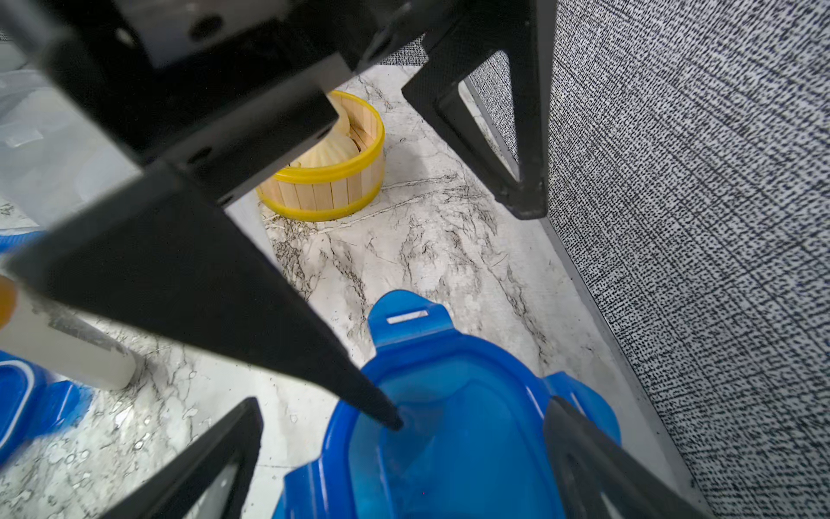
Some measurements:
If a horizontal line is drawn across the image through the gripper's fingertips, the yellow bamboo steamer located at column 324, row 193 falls above it.
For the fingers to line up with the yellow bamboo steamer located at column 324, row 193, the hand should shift 8.6 centimetres to the left.
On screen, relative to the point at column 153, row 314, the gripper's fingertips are lower.
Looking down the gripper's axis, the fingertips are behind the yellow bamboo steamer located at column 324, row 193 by 23.2 centimetres.
